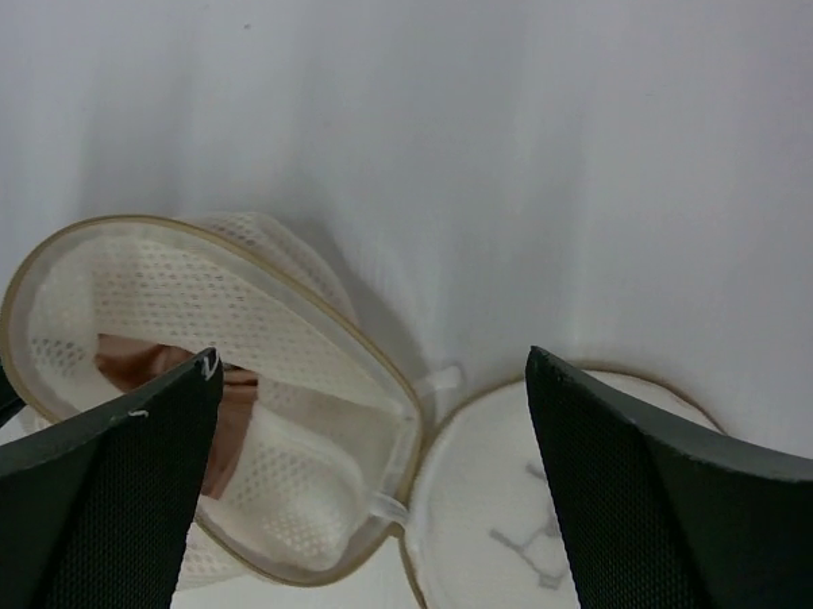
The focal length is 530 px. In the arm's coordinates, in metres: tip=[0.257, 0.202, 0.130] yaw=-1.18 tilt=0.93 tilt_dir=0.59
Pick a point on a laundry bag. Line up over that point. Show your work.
Laundry bag: pixel (286, 353)
Going straight down, the gripper lands at: (432, 336)
Gap right in the picture ≈ -0.051 m
Gap up in the picture ≈ -0.004 m
Picture right, in the arm's axes = (cos(yaw), sin(yaw)) = (cos(-1.18), sin(-1.18)) = (0.381, -0.925)
Picture up, in the arm's axes = (-sin(yaw), cos(yaw)) = (0.925, 0.381)
Move = gap right · picture right + gap up · picture up = -0.051 · (0.381, -0.925) + (-0.004) · (0.925, 0.381) = (-0.023, 0.046) m
Goal = tip + move = (0.257, 0.202) + (-0.023, 0.046) = (0.234, 0.248) m
Length of the move = √((-0.023)² + 0.046²) = 0.051 m
Lined up already (within 0.02 m)? 0.051 ≥ 0.02, so no
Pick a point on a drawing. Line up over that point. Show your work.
Drawing: pixel (523, 548)
Going straight down, the gripper lands at: (432, 336)
Gap right in the picture ≈ 0.042 m
Gap up in the picture ≈ -0.102 m
Picture right, in the arm's axes = (cos(yaw), sin(yaw)) = (cos(-1.18), sin(-1.18)) = (0.381, -0.925)
Picture up, in the arm's axes = (-sin(yaw), cos(yaw)) = (0.925, 0.381)
Move = gap right · picture right + gap up · picture up = 0.042 · (0.381, -0.925) + (-0.102) · (0.925, 0.381) = (-0.078, -0.078) m
Goal = tip + move = (0.257, 0.202) + (-0.078, -0.078) = (0.179, 0.124) m
Length of the move = √((-0.078)² + (-0.078)²) = 0.110 m
Lined up already (within 0.02 m)? 0.110 ≥ 0.02, so no
